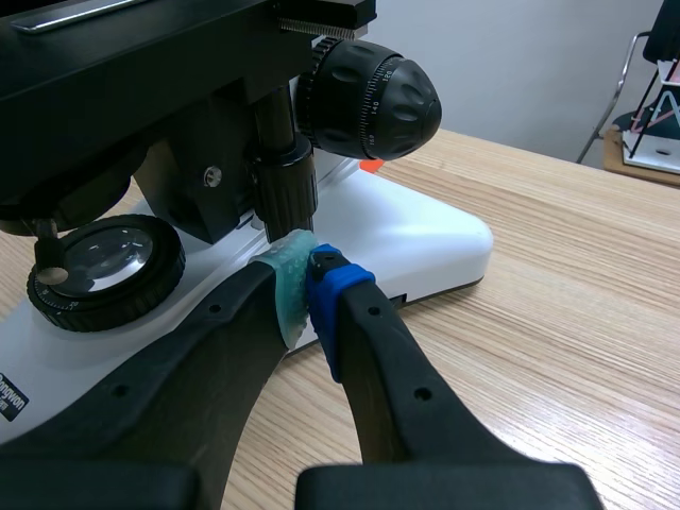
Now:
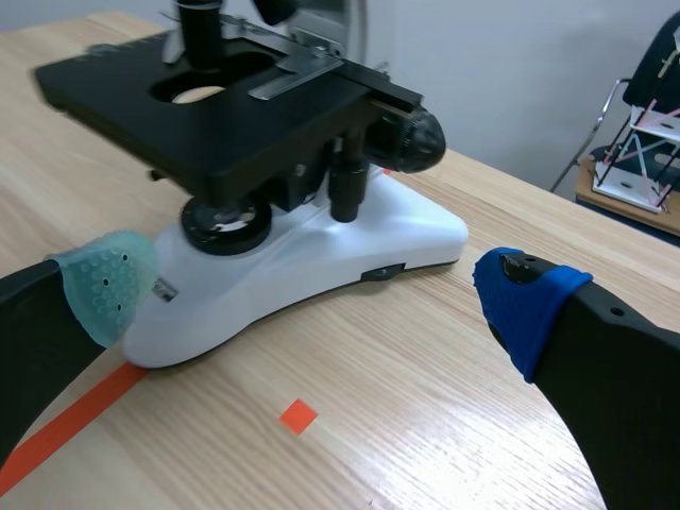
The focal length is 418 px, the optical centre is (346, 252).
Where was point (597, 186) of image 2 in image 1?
[629, 158]
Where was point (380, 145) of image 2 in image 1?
[336, 120]
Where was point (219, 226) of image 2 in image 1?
[92, 283]
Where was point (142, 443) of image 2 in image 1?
out of view
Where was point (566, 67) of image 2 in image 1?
[572, 32]
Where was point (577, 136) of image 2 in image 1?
[594, 108]
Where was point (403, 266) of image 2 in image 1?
[403, 298]
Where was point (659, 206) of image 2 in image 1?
out of view
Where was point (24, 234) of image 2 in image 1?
out of view
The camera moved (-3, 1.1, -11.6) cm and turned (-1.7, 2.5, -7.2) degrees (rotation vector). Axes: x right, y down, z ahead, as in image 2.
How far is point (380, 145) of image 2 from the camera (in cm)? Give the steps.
Match in image 1: (336, 120)
Lens distortion: small
Corrected for the turn = (336, 120) rotated by (1.7, -2.5, 7.2) degrees = (335, 105)
Disparity in x = 335 - 380 = -45 px
Pixels from centre = 335 - 346 = -11 px
Depth = (focal length * move right - pixels from centre * move ahead) / disparity = (418 * (-3) - (-11) * (-11.6)) / (-45) = (-1254 - 127.6) / (-45) = -1381.6 / (-45) = 30.7 cm
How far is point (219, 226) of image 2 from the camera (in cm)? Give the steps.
Match in image 1: (92, 283)
Lens distortion: small
Corrected for the turn = (92, 283) rotated by (1.7, -2.5, 7.2) degrees = (65, 237)
Disparity in x = 65 - 219 = -154 px
Pixels from centre = 65 - 346 = -281 px
Depth = (focal length * move right - pixels from centre * move ahead) / disparity = (418 * (-3) - (-281) * (-11.6)) / (-154) = (-1254 - 3259.6) / (-154) = -4513.6 / (-154) = 29.3 cm
